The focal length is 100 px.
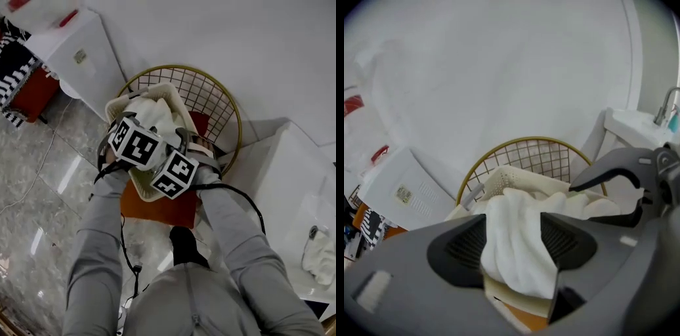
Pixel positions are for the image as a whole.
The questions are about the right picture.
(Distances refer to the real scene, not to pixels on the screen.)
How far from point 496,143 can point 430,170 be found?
0.373m

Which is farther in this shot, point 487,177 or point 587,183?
point 487,177

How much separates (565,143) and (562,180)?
173 millimetres

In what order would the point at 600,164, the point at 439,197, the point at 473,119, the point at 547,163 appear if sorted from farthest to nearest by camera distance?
the point at 439,197, the point at 547,163, the point at 473,119, the point at 600,164

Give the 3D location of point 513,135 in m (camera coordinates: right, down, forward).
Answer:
(0.003, -0.111, 0.327)

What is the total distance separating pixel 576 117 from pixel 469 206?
0.429 m

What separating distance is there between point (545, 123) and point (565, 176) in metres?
0.253

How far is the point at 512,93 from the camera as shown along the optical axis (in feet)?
0.784

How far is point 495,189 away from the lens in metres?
0.281

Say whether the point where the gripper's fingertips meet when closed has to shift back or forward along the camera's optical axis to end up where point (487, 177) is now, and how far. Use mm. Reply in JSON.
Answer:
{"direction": "forward", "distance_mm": 152}

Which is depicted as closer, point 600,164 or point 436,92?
point 600,164

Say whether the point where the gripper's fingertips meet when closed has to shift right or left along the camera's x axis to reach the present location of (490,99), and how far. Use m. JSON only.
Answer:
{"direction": "left", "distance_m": 0.070}

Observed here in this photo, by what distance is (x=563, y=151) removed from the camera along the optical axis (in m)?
0.359

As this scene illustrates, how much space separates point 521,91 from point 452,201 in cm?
67.5

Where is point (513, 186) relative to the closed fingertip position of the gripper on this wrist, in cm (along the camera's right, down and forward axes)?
(-0.4, 0.9, 20.5)

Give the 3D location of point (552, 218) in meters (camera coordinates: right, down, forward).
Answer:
(0.034, 0.042, 0.074)

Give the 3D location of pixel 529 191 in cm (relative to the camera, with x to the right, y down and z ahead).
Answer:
(5.3, 7.1, 29.5)

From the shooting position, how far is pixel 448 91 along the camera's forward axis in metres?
0.216

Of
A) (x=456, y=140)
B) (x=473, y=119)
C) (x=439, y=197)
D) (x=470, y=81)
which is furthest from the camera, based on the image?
(x=439, y=197)

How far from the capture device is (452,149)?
0.349 meters

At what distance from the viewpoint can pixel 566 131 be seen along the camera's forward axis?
318 millimetres

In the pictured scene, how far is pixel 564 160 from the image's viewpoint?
0.382 meters

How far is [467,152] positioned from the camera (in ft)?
1.187

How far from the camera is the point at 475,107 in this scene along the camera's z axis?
0.258m

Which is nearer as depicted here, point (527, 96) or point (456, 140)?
point (527, 96)

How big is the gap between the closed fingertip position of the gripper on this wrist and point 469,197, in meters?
0.153

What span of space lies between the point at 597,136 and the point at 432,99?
0.620 meters
